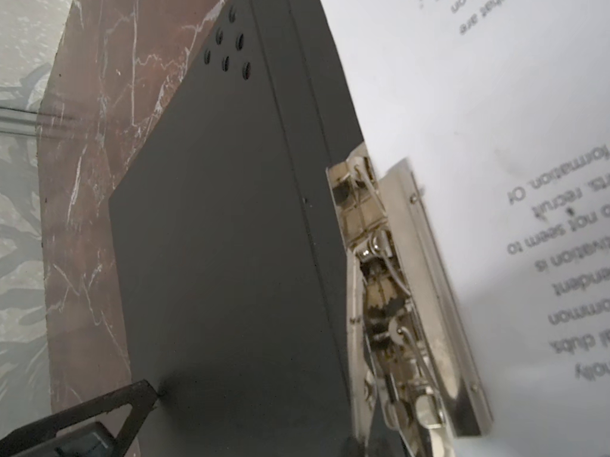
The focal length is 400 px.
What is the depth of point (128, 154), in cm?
30.9
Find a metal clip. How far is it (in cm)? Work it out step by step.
Pixel: (410, 358)
Edges: (347, 326), (458, 315)
Span in pixels = √((458 - 347)² + (326 - 315)²) = 112 px
Real span ≈ 3.3 cm
Depth = focal length × real span / span in pixels = 400 × 3.3 / 112 = 11.8 cm
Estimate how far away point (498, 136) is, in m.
0.099
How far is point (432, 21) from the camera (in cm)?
11.3
